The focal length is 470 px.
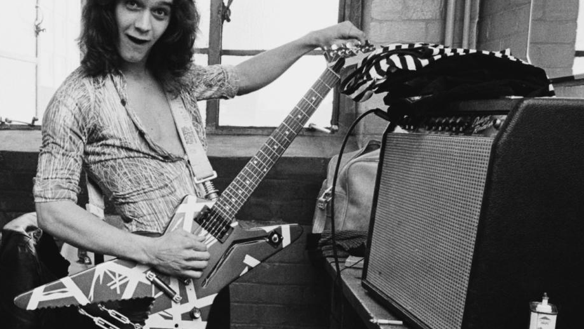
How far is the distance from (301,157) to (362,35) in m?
0.85

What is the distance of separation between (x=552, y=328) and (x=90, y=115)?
1.13 meters

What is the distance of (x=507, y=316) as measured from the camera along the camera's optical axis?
748mm

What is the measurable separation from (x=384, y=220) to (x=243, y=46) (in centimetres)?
150

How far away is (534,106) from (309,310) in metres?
1.69

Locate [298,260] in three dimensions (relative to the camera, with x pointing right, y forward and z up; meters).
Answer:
(0.03, 2.18, -0.45)

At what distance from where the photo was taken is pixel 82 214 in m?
1.21

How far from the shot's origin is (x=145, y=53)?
1.35 meters

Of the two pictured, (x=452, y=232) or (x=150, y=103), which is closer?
(x=452, y=232)

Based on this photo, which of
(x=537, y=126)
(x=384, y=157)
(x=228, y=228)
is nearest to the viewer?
(x=537, y=126)

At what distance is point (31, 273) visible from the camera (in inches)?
59.6

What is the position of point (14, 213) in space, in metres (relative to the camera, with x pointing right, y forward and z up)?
(-1.32, 2.15, -0.23)

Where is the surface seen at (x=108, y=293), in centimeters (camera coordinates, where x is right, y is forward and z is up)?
(-48, 120, -34)

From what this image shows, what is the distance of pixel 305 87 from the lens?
2.32 m

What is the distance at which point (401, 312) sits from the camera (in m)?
0.94

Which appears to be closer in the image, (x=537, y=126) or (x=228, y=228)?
(x=537, y=126)

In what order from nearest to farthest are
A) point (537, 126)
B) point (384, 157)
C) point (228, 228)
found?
point (537, 126)
point (384, 157)
point (228, 228)

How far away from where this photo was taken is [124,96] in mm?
1300

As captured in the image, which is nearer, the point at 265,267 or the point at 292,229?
the point at 292,229

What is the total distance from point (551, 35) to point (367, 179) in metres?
0.73

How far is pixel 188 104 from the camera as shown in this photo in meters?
1.47

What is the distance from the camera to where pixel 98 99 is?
4.12ft

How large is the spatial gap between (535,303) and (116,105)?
108 cm
